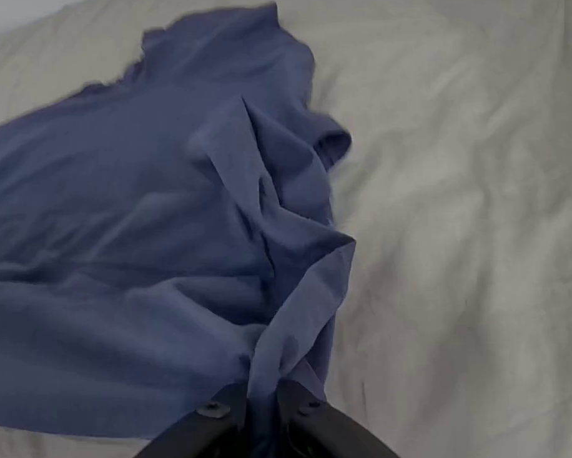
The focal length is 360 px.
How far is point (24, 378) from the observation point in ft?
0.536

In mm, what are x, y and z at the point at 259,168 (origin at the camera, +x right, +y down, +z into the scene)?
(-16, -37, 212)

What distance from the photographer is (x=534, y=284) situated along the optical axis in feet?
0.579

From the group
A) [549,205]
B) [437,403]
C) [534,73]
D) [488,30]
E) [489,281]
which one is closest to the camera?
[437,403]

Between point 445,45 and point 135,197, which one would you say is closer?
point 135,197

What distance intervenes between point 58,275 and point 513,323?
284mm

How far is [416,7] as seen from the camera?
37.8 centimetres

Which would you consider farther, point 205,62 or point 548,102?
point 205,62

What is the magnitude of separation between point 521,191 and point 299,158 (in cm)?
15.7

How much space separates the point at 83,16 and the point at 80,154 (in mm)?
594

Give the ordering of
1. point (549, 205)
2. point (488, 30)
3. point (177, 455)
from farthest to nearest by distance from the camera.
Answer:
point (488, 30) > point (549, 205) > point (177, 455)

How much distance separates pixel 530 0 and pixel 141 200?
58.0 cm

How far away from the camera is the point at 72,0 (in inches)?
33.98

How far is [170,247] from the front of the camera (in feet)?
0.691

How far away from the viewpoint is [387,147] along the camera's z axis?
249 millimetres

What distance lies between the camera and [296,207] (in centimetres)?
21.0

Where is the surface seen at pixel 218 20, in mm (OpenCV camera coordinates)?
(-76, -245, 368)

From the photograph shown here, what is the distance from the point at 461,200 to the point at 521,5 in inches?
15.63

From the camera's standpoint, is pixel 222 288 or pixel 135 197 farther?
pixel 135 197

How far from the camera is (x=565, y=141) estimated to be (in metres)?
0.231

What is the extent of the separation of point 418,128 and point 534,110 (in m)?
0.119

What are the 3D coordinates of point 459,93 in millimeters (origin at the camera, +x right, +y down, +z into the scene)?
(153, -118, 275)

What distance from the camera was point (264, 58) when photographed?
318mm
